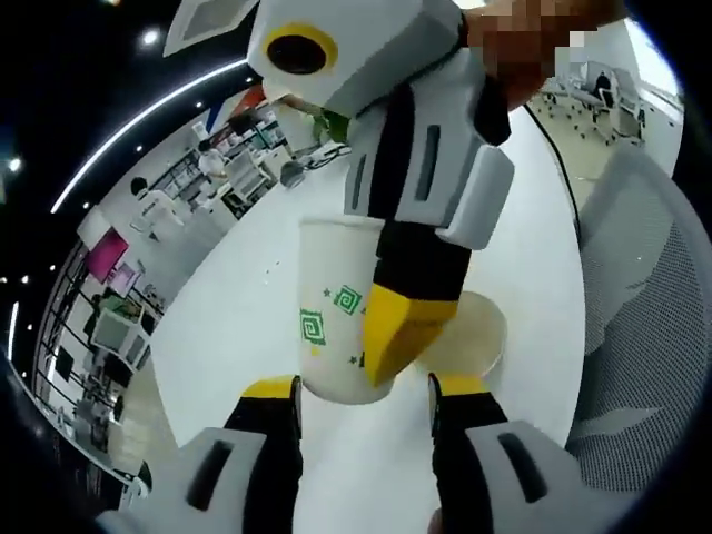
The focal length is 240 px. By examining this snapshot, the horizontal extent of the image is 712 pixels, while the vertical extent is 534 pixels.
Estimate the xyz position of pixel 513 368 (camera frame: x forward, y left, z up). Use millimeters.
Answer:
(197, -164, -110)

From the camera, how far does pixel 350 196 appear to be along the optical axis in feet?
0.368

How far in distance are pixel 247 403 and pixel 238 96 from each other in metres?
6.543

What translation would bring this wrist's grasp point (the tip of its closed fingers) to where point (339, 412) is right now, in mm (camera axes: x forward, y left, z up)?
(124, 23, -128)

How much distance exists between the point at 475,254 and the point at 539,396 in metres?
0.222

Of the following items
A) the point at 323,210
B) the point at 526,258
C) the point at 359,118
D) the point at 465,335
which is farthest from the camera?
the point at 323,210

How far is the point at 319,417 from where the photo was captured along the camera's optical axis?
251 mm

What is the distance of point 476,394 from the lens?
0.258 feet

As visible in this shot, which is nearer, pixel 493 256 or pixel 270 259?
pixel 493 256

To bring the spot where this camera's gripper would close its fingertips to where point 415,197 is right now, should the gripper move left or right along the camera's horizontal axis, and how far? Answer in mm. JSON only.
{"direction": "right", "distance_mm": 20}

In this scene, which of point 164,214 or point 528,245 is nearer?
point 528,245

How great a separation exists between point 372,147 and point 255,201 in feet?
10.036

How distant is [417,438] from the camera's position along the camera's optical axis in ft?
0.631

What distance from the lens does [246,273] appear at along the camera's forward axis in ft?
1.934

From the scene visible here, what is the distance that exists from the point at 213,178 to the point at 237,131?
0.873 meters

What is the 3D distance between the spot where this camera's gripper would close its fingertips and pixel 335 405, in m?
0.183

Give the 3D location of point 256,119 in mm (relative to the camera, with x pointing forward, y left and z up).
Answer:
(3123, 1764, 2478)

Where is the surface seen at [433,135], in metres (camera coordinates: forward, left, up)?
(0.066, -0.024, 0.043)

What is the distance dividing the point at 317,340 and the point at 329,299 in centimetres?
2.0

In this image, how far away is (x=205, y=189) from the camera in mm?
3905

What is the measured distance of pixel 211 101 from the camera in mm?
3518

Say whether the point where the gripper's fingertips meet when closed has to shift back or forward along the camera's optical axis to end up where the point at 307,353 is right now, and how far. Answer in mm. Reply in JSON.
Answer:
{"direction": "back", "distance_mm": 23}

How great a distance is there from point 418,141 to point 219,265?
84.9cm

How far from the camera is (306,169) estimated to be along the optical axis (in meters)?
1.040

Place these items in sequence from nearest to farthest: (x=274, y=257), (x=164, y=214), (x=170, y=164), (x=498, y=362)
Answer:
(x=498, y=362) → (x=274, y=257) → (x=164, y=214) → (x=170, y=164)

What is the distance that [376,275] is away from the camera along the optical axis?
8.4 centimetres

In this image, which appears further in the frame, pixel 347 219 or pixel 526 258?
pixel 526 258
